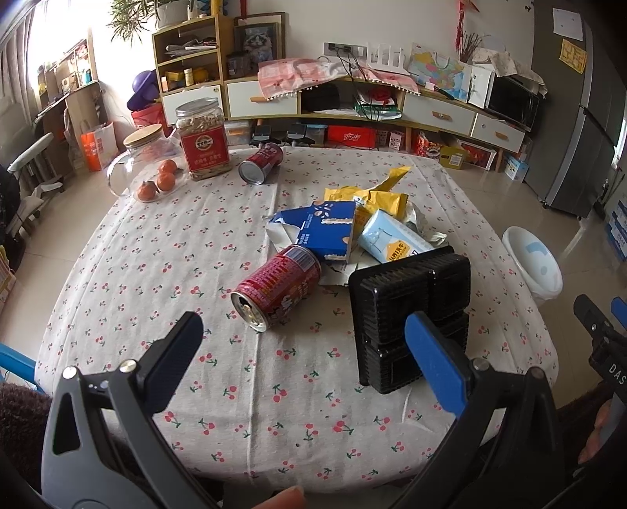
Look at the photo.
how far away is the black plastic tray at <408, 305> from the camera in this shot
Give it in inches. 6
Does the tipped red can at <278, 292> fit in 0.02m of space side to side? No.
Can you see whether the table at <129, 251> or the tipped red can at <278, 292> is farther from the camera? table
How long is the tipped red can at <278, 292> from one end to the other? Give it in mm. 98
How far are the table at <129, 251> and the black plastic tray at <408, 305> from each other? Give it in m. 0.38
